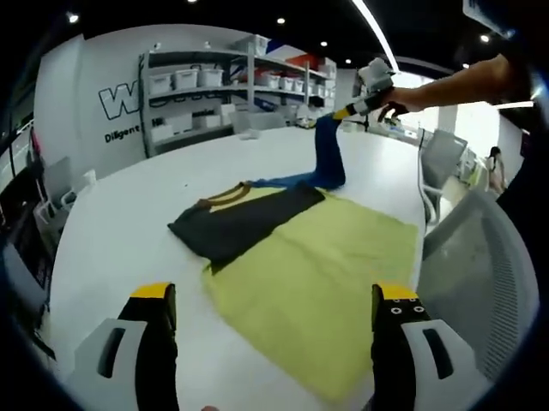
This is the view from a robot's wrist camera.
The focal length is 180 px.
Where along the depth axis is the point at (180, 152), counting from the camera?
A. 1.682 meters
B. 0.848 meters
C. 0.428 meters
B. 0.848 meters
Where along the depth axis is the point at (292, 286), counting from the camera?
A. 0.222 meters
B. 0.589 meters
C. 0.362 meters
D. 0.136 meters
A. 0.222 meters
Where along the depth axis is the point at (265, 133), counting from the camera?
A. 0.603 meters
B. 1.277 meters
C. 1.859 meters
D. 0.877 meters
B. 1.277 meters
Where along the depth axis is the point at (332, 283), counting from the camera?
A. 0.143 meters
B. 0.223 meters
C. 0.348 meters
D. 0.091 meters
B. 0.223 meters
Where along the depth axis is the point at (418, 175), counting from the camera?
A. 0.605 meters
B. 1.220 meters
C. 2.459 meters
A. 0.605 meters
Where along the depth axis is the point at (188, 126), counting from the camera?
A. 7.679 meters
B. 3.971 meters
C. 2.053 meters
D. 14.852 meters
C. 2.053 meters
